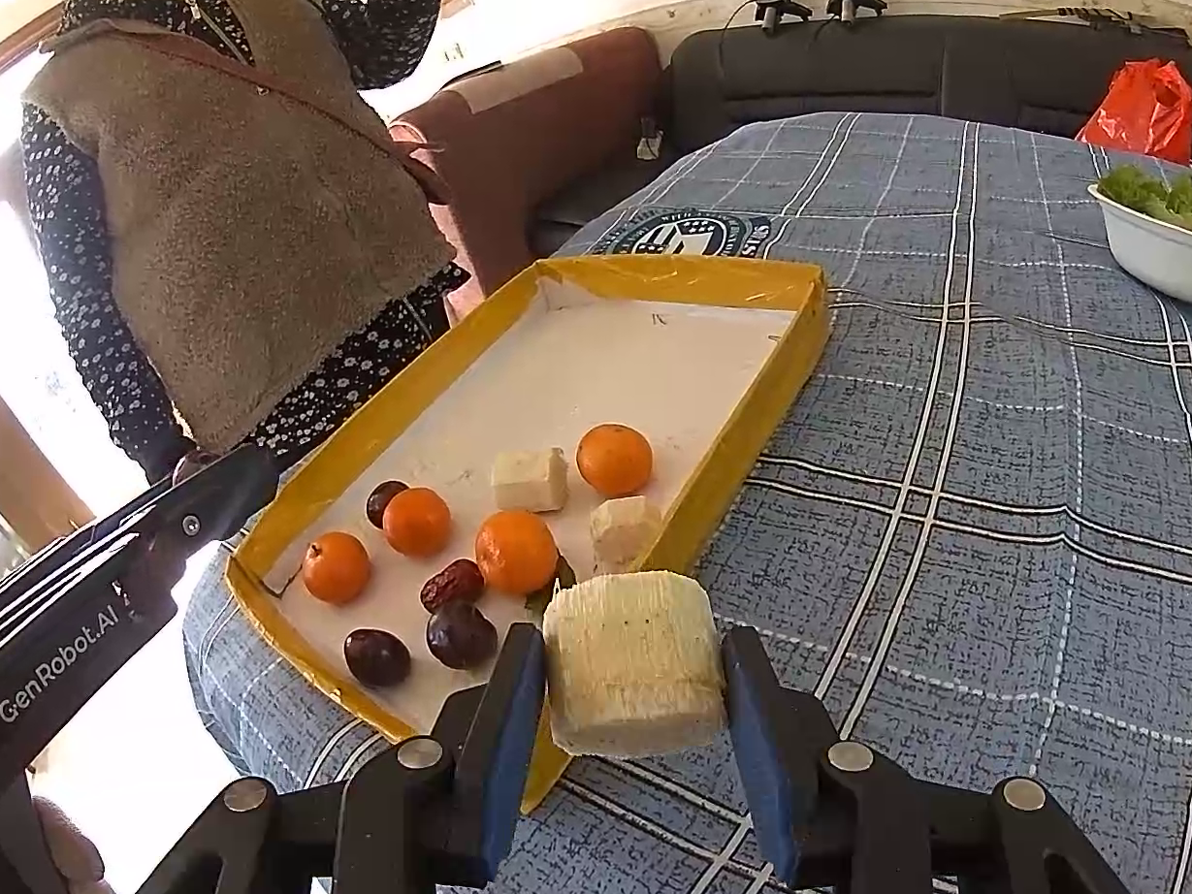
> Which would a lidar pulse from the camera bounce back from later: the pale ridged sugarcane chunk or the red date?
the red date
> If the pale ridged sugarcane chunk slid into the red date, which way would the red date get knocked from the camera's view, left or right?
left
> If the image were rotated 180 degrees in its own plane, which side of the red date would the pale ridged sugarcane chunk be on, left or right?
left
> If the camera faces along -z, as in OpenGL, which would have the smaller z coordinate, the pale ridged sugarcane chunk or the red date?
the red date
